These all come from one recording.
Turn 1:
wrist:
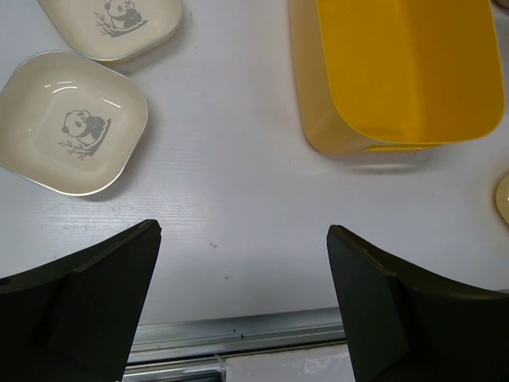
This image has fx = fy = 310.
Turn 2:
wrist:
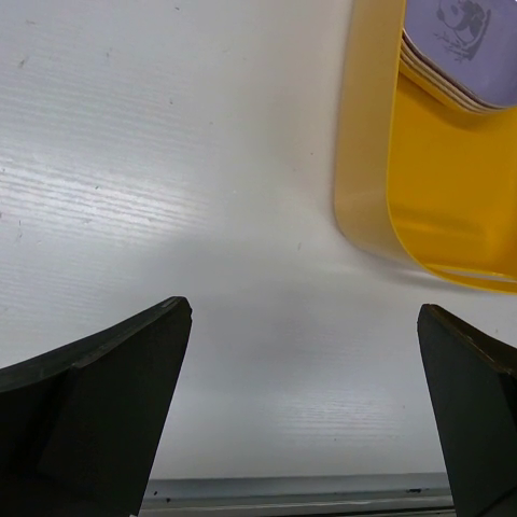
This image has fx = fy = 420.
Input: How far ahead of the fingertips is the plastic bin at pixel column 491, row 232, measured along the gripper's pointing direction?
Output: Along the tool axis, the plastic bin at pixel column 491, row 232 sits beyond the tool tip by 18.7 centimeters.
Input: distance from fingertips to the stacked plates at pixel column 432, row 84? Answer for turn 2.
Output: The distance separating the stacked plates at pixel column 432, row 84 from the fingertips is 24.8 centimeters.
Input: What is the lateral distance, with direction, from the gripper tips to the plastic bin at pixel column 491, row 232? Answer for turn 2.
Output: In the left-right direction, the plastic bin at pixel column 491, row 232 is displaced from the claw by 16.3 centimeters to the right.
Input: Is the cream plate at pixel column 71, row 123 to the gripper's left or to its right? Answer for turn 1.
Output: Compared with the jaws, the cream plate at pixel column 71, row 123 is off to the left.
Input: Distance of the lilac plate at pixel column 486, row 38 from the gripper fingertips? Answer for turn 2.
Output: Distance from the claw tips to the lilac plate at pixel column 486, row 38 is estimated at 31.5 centimeters.
